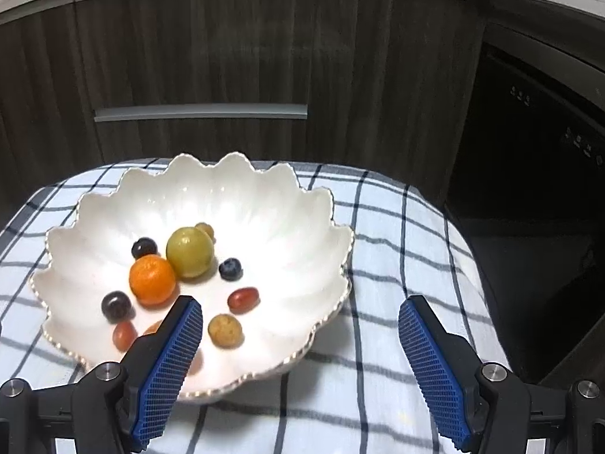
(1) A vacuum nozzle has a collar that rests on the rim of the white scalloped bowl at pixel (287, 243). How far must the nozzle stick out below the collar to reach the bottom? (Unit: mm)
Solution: 60 mm
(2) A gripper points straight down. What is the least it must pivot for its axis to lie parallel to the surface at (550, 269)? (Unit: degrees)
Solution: 1°
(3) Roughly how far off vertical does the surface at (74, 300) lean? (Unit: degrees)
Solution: 34°
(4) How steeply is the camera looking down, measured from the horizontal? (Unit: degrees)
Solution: 40°
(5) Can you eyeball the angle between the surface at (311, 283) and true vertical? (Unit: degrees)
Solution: 47°
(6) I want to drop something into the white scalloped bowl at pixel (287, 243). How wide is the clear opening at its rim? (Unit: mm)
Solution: 267 mm
